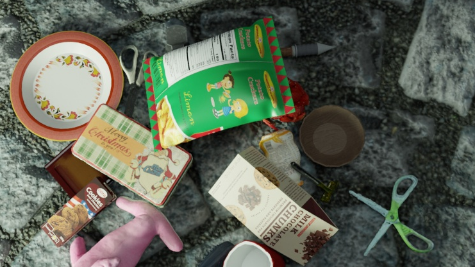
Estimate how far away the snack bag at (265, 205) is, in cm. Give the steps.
Endpoints: (227, 166), (320, 248)
Actual span ≈ 21.7 cm
Apparent span = √((320 - 227)² + (248 - 166)²) = 124 px
Focal length ≈ 590 px
Distance = focal length · actual span / apparent span = 590 · 21.7 / 124 = 103.2 cm
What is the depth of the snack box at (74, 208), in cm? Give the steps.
Endpoints: (49, 237), (107, 186)
Actual span ≈ 14.3 cm
Apparent span = √((107 - 49)² + (237 - 186)²) = 77 px
Distance = focal length · actual span / apparent span = 590 · 14.3 / 77 = 109.6 cm
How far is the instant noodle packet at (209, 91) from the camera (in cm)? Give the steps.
Endpoints: (146, 101), (284, 64)
Actual span ≈ 25.2 cm
Apparent span = √((284 - 146)² + (101 - 64)²) = 143 px
Distance = focal length · actual span / apparent span = 590 · 25.2 / 143 = 104.0 cm
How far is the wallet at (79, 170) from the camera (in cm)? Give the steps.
Endpoints: (69, 144), (104, 182)
Actual span ≈ 10.0 cm
Apparent span = √((104 - 69)² + (182 - 144)²) = 52 px
Distance = focal length · actual span / apparent span = 590 · 10.0 / 52 = 113.5 cm
